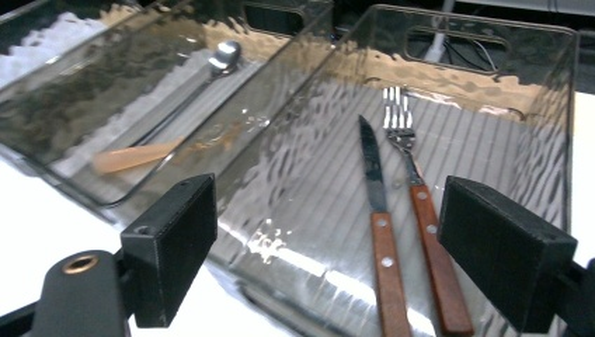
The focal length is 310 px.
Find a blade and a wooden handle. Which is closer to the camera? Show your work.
Blade: pixel (375, 183), depth: about 23.3 cm
Wooden handle: pixel (389, 284), depth: about 18.0 cm
Compare the depths: 18.0 < 23.3
Closer: wooden handle
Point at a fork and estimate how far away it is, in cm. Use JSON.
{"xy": [449, 299], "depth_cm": 17.2}
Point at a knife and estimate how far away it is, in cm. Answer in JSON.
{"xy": [390, 302], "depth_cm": 17.4}
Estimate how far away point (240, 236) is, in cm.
20.7
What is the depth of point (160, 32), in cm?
33.7
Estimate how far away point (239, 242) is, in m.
0.21
